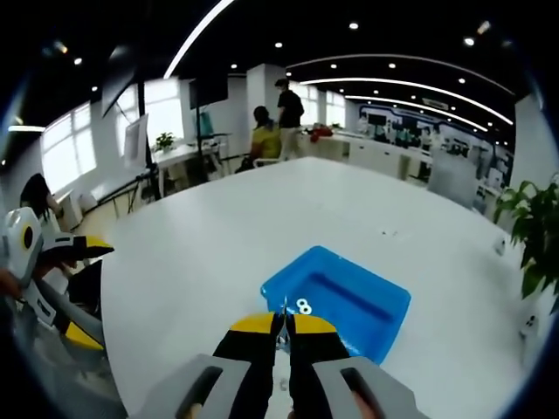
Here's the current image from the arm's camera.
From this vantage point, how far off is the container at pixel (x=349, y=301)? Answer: It's 246 mm away.
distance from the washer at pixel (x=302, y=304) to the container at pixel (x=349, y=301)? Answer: Roughly 72 mm in a straight line.
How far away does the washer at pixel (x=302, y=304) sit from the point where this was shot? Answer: Looks like 249 mm.
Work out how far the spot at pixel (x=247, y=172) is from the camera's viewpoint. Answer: I'd estimate 848 mm.
